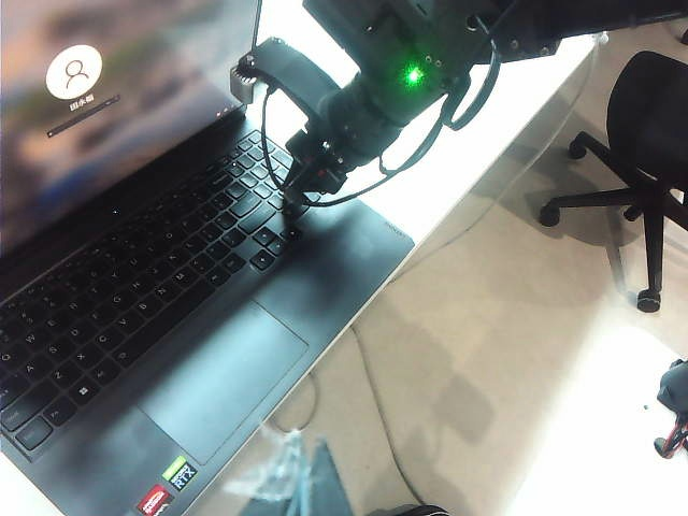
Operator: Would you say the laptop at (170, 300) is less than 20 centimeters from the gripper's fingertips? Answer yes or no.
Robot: No
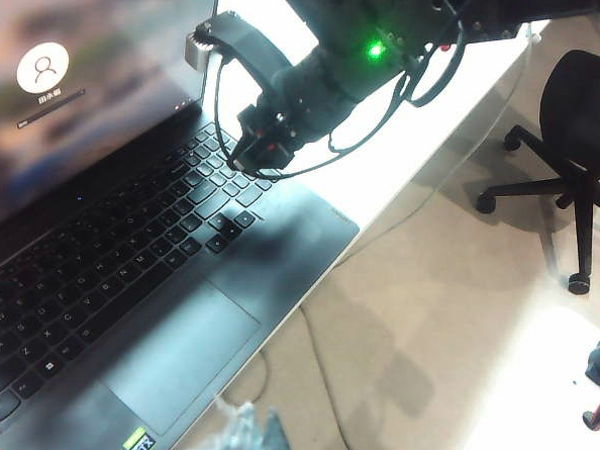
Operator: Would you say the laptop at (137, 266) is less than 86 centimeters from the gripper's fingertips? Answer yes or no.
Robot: Yes
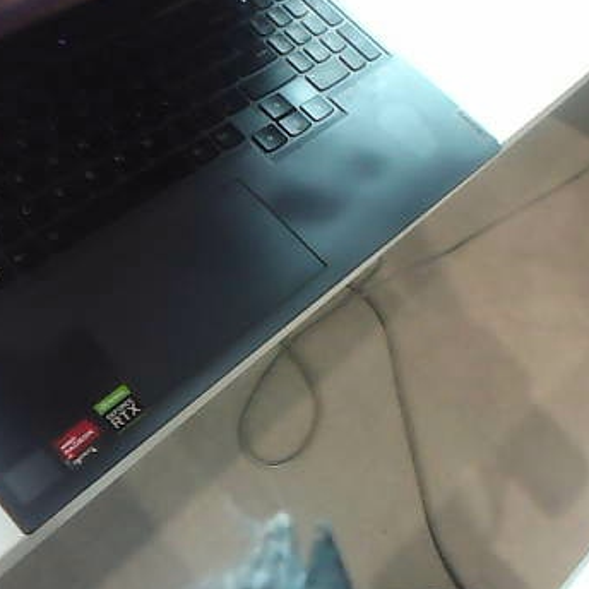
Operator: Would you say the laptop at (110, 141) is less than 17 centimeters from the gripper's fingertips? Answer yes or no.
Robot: No
